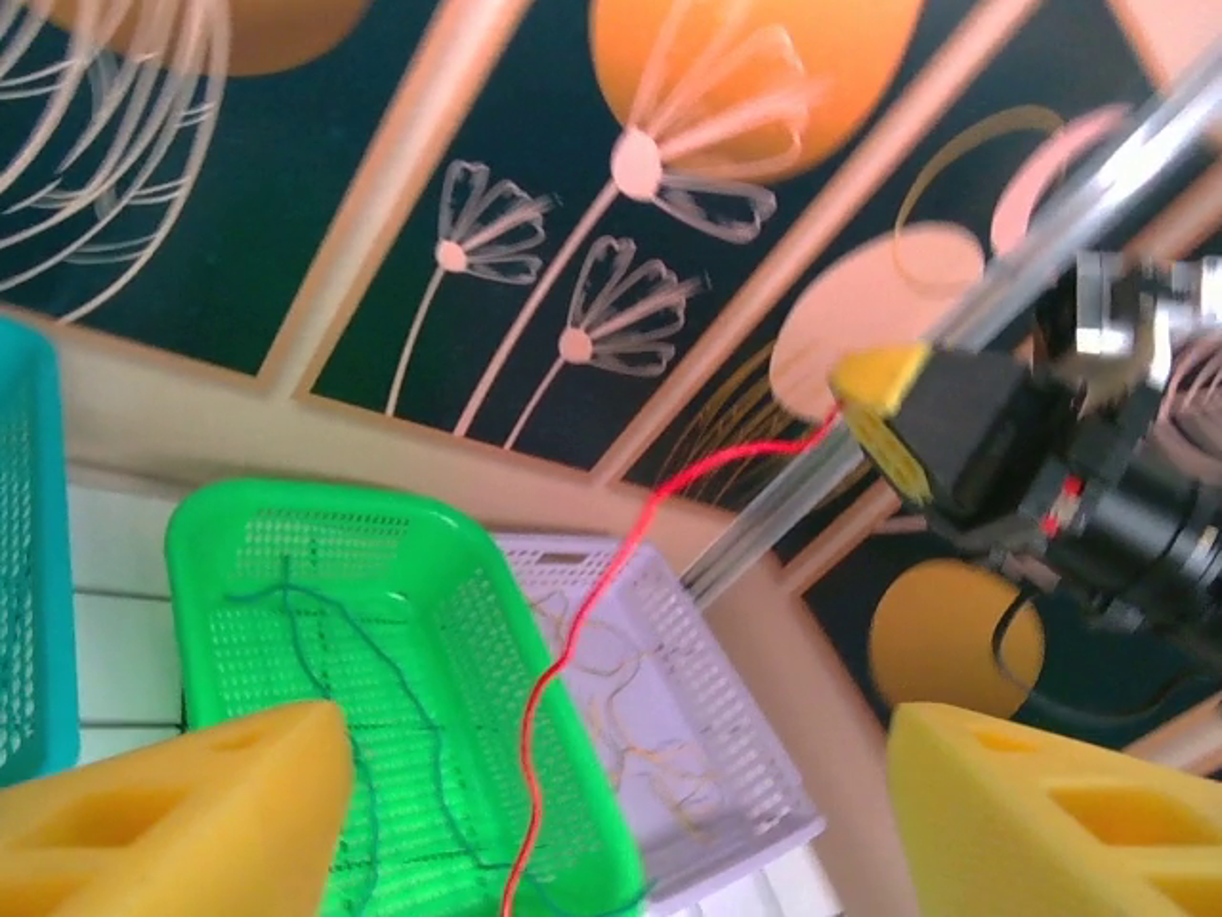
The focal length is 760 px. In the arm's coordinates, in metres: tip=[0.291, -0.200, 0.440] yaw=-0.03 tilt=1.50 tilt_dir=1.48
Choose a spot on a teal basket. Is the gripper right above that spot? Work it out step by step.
Teal basket: pixel (41, 730)
Where the gripper would land: below the image
Gap right in the image ≈ -0.076 m
Gap up in the image ≈ 0.173 m
Image right, in the arm's axes = (cos(yaw), sin(yaw)) = (cos(-0.03), sin(-0.03)) = (1.000, -0.030)
Image up, in the arm's axes = (-sin(yaw), cos(yaw)) = (0.030, 1.000)
Move = gap right × image right + gap up × image up = -0.076 × (1.000, -0.030) + 0.173 × (0.030, 1.000) = (-0.071, 0.175) m
Target = tip + move = (0.291, -0.200) + (-0.071, 0.175) = (0.220, -0.025) m
Length of the move = √((-0.071)² + 0.175²) = 0.189 m
Lined up (within 0.02 m)? 0.189 ≥ 0.02, so no
